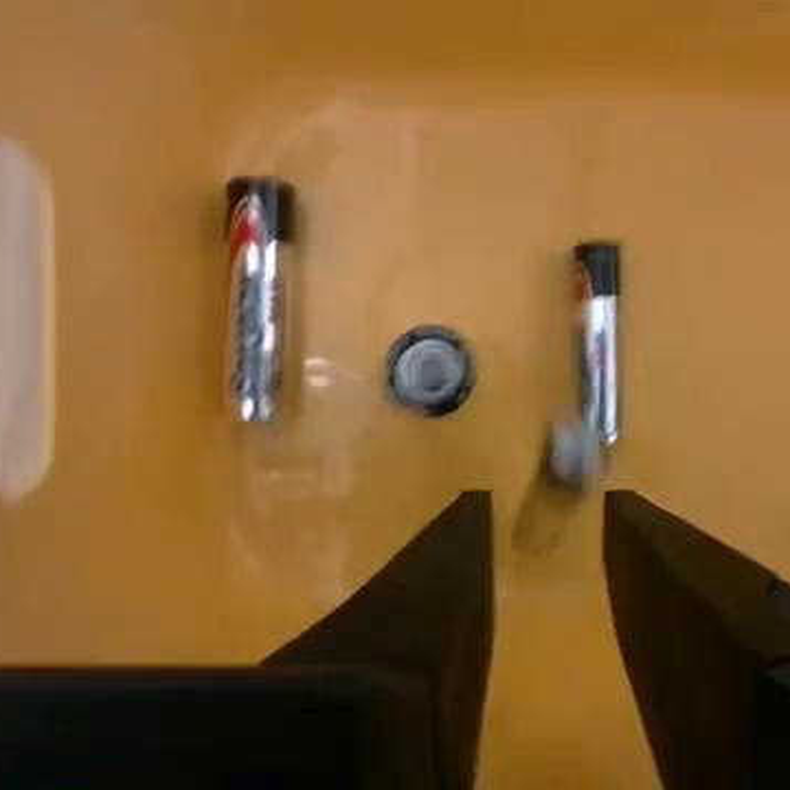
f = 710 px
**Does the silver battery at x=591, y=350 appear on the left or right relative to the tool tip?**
right

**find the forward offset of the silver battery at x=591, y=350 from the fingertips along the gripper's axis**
5.3 centimetres

